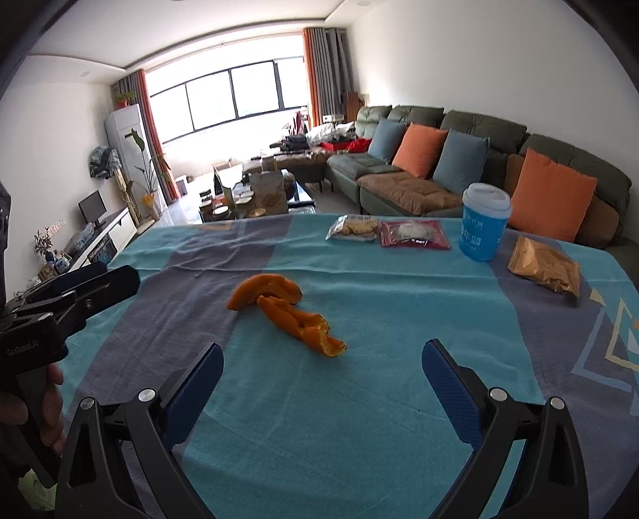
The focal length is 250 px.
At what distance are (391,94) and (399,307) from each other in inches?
113.55

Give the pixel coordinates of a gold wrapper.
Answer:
[545, 266]

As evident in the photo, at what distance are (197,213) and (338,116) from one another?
7.445 feet

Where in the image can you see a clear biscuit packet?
(353, 228)

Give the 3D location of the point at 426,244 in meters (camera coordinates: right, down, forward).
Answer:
(0.121, -0.037, 0.265)

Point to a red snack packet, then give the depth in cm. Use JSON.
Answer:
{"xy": [413, 234], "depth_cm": 27.6}

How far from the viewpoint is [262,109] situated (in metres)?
3.90

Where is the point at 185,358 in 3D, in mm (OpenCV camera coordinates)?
(-114, 68, 174)

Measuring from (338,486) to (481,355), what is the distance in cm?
13.3

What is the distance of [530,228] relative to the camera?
755 mm

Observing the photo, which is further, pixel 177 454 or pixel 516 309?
pixel 516 309

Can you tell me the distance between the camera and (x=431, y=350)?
0.322ft

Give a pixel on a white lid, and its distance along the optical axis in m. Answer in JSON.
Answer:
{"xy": [487, 196], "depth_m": 0.201}

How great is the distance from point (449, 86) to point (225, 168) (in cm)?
418.5

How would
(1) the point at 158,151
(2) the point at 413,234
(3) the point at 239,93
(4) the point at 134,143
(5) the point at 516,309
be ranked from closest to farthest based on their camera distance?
(5) the point at 516,309 → (2) the point at 413,234 → (4) the point at 134,143 → (1) the point at 158,151 → (3) the point at 239,93

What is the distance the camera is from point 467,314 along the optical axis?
180 mm

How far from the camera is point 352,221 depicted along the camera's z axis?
0.31 m

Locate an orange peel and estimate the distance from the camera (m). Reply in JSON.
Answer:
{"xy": [285, 315], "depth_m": 0.188}

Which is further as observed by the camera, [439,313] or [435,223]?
[435,223]

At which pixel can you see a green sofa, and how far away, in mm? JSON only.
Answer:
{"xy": [505, 135], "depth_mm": 922}

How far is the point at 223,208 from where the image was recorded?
1.03m

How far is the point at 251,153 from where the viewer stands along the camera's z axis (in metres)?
4.29

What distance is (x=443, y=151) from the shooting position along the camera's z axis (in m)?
1.23
